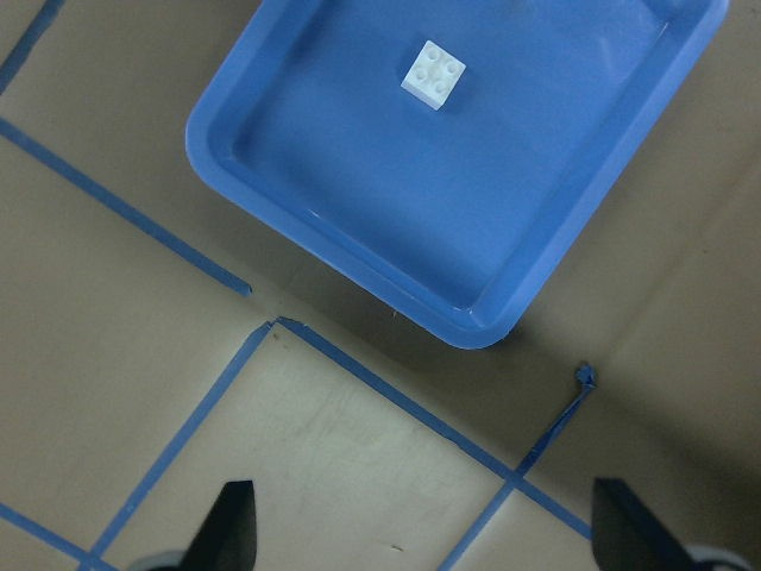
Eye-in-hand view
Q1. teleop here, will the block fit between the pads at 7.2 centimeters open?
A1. yes

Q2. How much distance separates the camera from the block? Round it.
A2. about 38 centimeters

